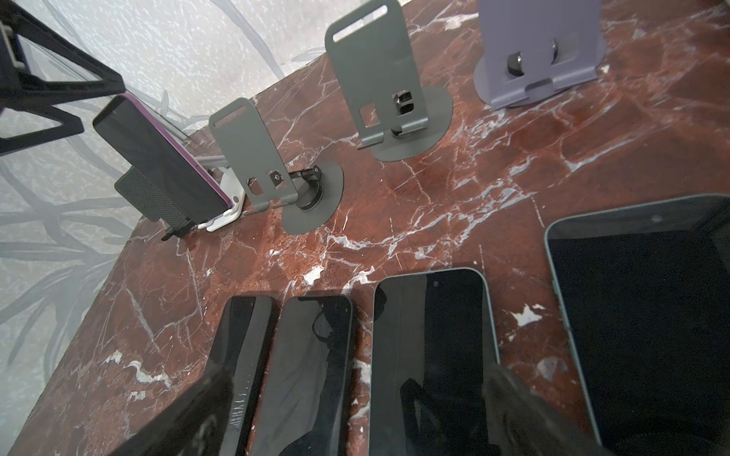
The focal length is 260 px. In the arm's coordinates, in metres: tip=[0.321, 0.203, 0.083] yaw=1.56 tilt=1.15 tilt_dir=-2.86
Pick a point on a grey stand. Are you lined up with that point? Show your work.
Grey stand: pixel (308, 189)
Spot straight below the gripper: (416, 389)
Gap right in the image ≈ -0.094 m
Gap up in the image ≈ 0.178 m
Image right, in the arm's axes = (cos(yaw), sin(yaw)) = (cos(1.56), sin(1.56)) = (0.011, 1.000)
Image up, in the arm's axes = (-sin(yaw), cos(yaw)) = (-1.000, 0.011)
Move = gap right × image right + gap up × image up = -0.094 × (0.011, 1.000) + 0.178 × (-1.000, 0.011) = (-0.179, -0.092) m
Goal = tip + move = (0.321, 0.203) + (-0.179, -0.092) = (0.142, 0.111) m
Length of the move = √((-0.179)² + (-0.092)²) = 0.201 m
Lined up (within 0.02 m)? 0.201 ≥ 0.02, so no
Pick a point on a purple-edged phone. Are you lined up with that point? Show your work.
Purple-edged phone: pixel (125, 124)
Spot straight below the gripper: (416, 389)
Gap right in the image ≈ -0.233 m
Gap up in the image ≈ 0.228 m
Image right, in the arm's axes = (cos(yaw), sin(yaw)) = (cos(1.56), sin(1.56)) = (0.011, 1.000)
Image up, in the arm's axes = (-sin(yaw), cos(yaw)) = (-1.000, 0.011)
Move = gap right × image right + gap up × image up = -0.233 × (0.011, 1.000) + 0.228 × (-1.000, 0.011) = (-0.231, -0.230) m
Goal = tip + move = (0.321, 0.203) + (-0.231, -0.230) = (0.090, -0.027) m
Length of the move = √((-0.231)² + (-0.230)²) = 0.326 m
Lined up (within 0.02 m)? 0.326 ≥ 0.02, so no
